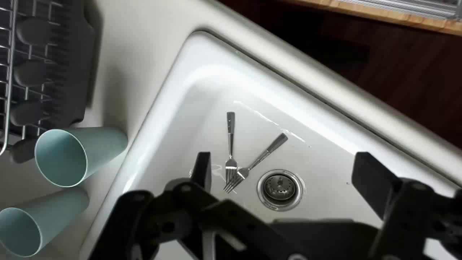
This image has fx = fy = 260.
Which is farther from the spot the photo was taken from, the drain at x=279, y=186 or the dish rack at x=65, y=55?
Ranking the drain at x=279, y=186 and the dish rack at x=65, y=55 by depth, the farther comes out as the drain.
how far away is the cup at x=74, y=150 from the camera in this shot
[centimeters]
The cup at x=74, y=150 appears at a camera distance of 45.1 cm.
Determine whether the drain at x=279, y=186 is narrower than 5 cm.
No
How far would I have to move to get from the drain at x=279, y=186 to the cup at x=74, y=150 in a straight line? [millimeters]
The 3D distance between the drain at x=279, y=186 and the cup at x=74, y=150 comes to 465 mm.
